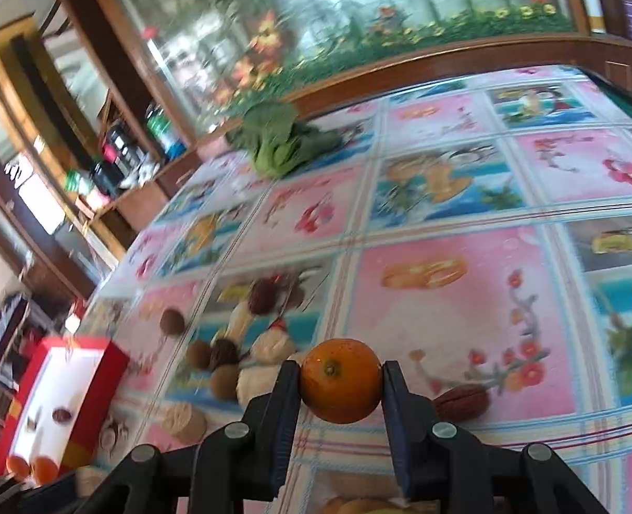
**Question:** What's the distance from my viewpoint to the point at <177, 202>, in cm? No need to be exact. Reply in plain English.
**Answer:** Close to 57cm.

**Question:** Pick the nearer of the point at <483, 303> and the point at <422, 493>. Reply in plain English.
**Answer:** Should be the point at <422, 493>.

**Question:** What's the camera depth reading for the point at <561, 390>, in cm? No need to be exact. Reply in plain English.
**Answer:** The point at <561, 390> sits about 10cm away.

